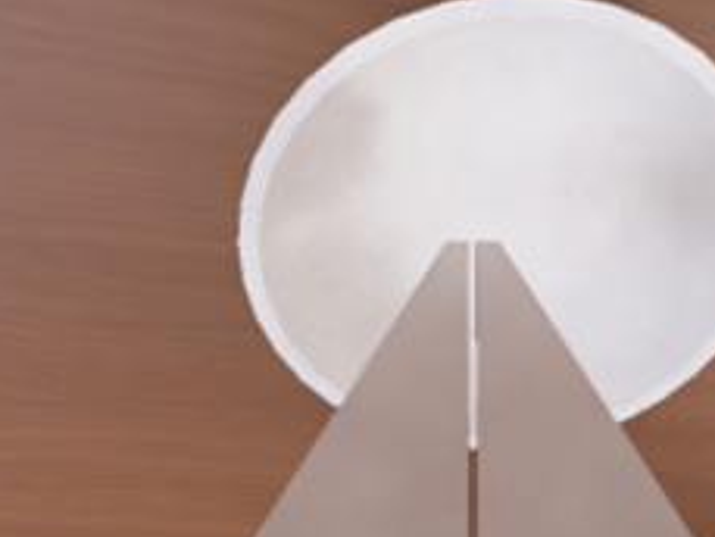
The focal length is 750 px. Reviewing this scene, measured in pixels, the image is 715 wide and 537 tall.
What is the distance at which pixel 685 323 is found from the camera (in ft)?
0.45

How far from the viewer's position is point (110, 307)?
168 millimetres

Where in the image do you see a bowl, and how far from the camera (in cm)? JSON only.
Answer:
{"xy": [526, 163], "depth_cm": 13.7}

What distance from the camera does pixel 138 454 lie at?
0.634 ft

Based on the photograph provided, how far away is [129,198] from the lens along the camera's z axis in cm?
15.3

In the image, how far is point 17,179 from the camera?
15.2 centimetres

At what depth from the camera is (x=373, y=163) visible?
139mm
